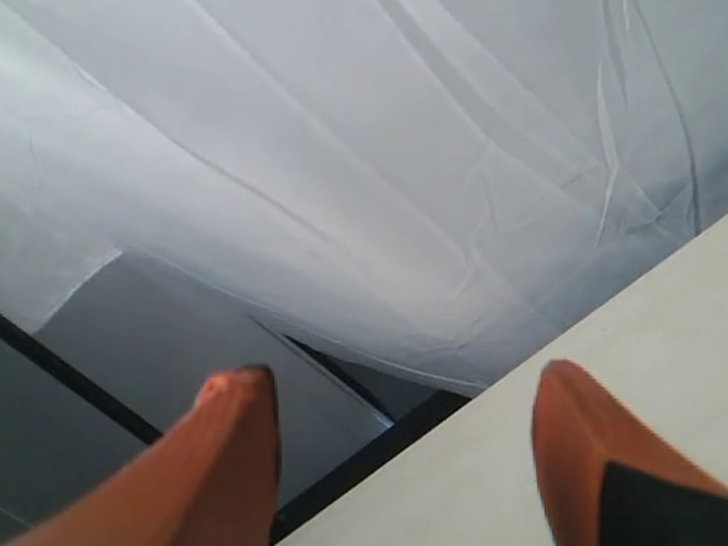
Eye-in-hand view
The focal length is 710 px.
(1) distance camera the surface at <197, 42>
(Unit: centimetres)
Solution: Roughly 58.6 cm.
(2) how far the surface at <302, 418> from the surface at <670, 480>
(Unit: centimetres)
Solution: Roughly 112.4 cm.
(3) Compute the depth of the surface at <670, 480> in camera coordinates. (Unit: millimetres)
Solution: The surface at <670, 480> sits about 81 mm away.
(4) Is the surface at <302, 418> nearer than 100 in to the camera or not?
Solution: Yes.
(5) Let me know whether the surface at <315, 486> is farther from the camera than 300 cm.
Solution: No.
